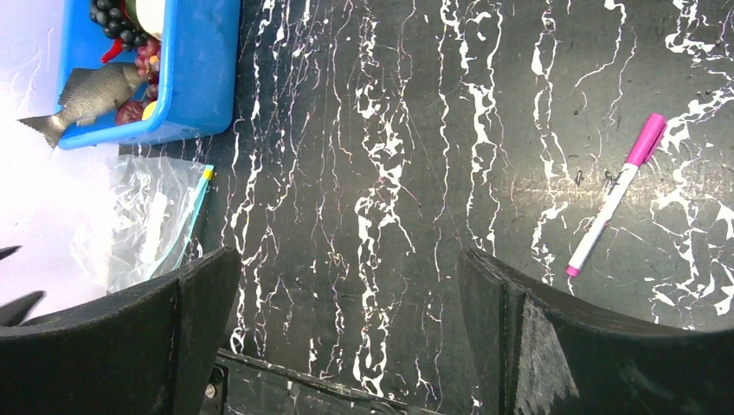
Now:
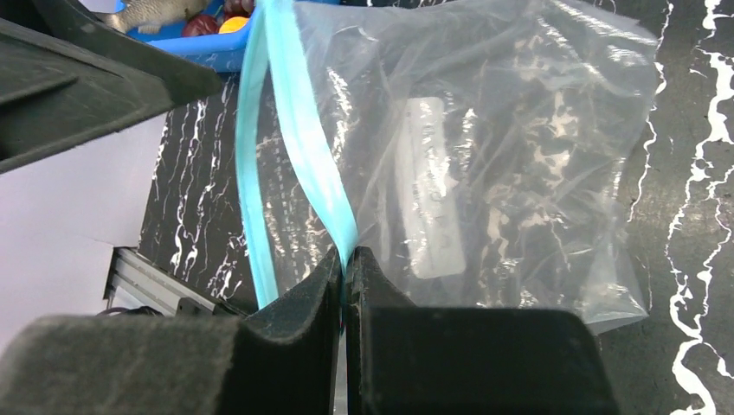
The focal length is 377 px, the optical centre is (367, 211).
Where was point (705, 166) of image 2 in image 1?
[479, 161]
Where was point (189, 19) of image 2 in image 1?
[120, 107]
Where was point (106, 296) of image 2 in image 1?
hidden
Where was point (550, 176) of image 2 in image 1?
[392, 186]
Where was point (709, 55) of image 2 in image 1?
[468, 86]
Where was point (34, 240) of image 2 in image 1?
hidden
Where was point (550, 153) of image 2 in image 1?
[389, 169]
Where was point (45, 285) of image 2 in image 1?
hidden
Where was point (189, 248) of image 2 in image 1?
hidden
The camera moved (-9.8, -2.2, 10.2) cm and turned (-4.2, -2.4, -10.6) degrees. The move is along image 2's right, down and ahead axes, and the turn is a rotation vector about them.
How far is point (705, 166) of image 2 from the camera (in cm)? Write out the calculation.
Same point in image 1: (479, 161)
Lens distortion: small
Corrected for the turn = (479, 161) rotated by (4.2, 2.4, 10.6) degrees = (508, 155)
Shift in x = 508 - 705 = -197 px
Pixels from centre = 508 - 367 = 141 px
Depth = (focal length * move right - pixels from centre * move ahead) / shift = (377 * (-9.8) - 141 * 10.2) / (-197) = (-3694.6 - 1438.2) / (-197) = -5132.8 / (-197) = 26.1 cm
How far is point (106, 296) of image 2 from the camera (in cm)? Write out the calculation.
Same point in image 1: hidden, so can't triangulate
Depth by eye ≈ 67.3 cm
